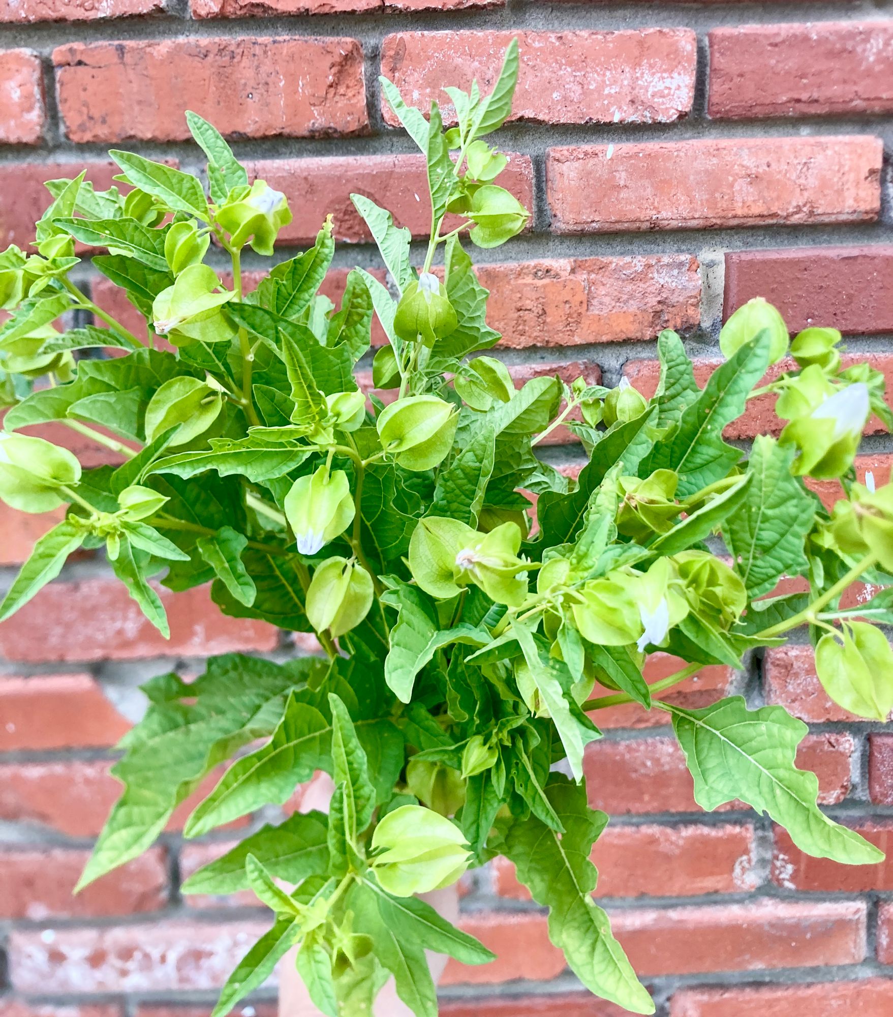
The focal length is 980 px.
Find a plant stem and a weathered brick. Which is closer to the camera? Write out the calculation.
Plant stem: pixel (243, 341), depth ≈ 40.9 cm
Weathered brick: pixel (708, 188), depth ≈ 66.0 cm
Depths: 40.9 < 66.0
Answer: plant stem
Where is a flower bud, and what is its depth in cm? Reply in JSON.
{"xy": [418, 851], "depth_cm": 36.9}
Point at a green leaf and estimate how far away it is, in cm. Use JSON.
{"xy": [572, 895], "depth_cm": 44.0}
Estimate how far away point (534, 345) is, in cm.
68.2
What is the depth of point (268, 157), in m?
0.658
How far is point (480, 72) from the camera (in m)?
0.639
